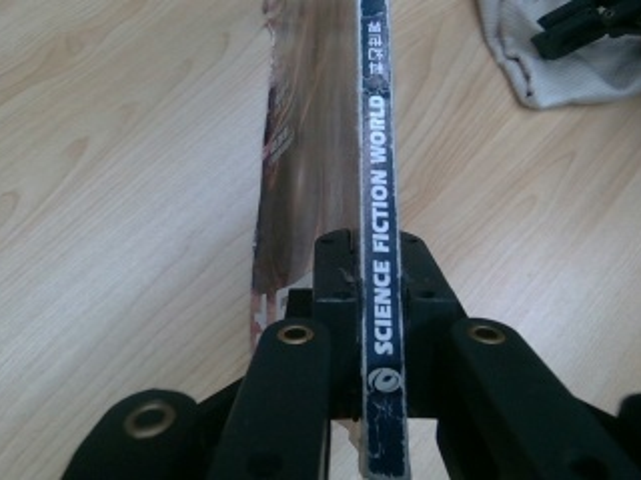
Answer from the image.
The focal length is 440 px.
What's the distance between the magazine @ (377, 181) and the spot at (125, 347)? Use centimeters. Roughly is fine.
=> 20 cm
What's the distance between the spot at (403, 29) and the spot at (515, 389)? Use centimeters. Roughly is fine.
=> 31 cm
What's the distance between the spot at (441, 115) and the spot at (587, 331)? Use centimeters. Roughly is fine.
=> 17 cm
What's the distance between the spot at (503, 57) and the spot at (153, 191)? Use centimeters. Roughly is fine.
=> 26 cm
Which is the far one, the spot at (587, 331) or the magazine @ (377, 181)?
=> the spot at (587, 331)
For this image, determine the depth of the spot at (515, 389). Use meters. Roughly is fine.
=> 0.06 m
